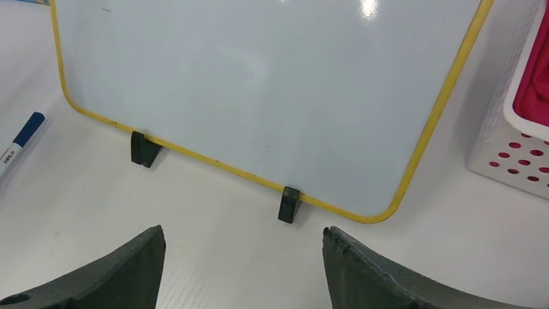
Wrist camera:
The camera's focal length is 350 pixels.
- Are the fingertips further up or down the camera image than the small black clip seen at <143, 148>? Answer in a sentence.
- In the camera image, the fingertips appear further down.
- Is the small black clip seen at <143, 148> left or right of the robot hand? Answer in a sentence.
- To grasp the small black clip seen at <143, 148>, the jaws have to slide left.
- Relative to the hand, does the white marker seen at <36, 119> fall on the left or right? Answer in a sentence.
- In the photo, the white marker seen at <36, 119> is found to the left of the gripper.
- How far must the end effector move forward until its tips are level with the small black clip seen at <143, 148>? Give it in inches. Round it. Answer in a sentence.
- Ignoring sideways offset, the small black clip seen at <143, 148> is ahead of the fingertips along the gripper's pointing direction by 6 in.
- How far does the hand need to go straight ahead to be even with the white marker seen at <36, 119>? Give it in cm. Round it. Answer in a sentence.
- Counting only the direction the gripper points, the white marker seen at <36, 119> is ahead of the jaw tips by 22 cm.
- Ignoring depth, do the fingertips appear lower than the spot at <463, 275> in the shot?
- No.
